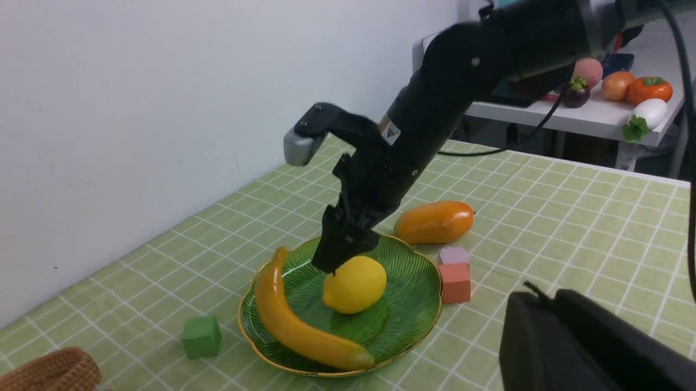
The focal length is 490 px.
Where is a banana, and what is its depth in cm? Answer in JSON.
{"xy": [324, 348], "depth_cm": 50.5}
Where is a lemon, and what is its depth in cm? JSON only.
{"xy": [354, 288], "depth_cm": 56.0}
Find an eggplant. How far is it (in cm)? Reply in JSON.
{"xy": [576, 96], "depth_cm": 97.4}
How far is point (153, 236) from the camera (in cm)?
76.8
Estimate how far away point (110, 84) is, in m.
0.652
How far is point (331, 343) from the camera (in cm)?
50.9
